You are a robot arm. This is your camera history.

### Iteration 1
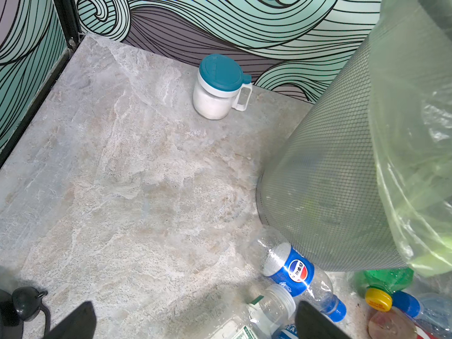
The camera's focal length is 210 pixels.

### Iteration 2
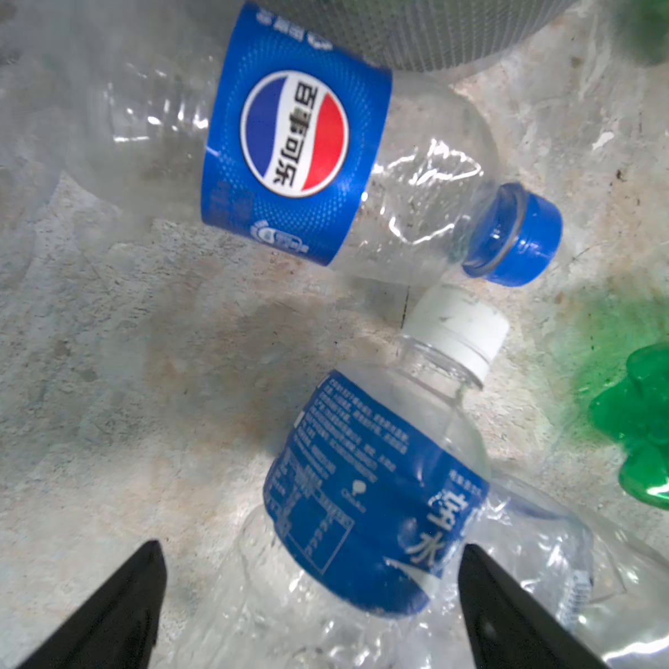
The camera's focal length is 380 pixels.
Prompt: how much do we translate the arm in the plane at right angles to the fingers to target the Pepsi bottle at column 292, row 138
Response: 0.3cm left; 8.9cm up.

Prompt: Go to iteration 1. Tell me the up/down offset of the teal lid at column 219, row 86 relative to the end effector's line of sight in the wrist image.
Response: 7.6cm up.

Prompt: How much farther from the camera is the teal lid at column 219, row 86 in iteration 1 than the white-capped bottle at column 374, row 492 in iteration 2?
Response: 26.9cm.

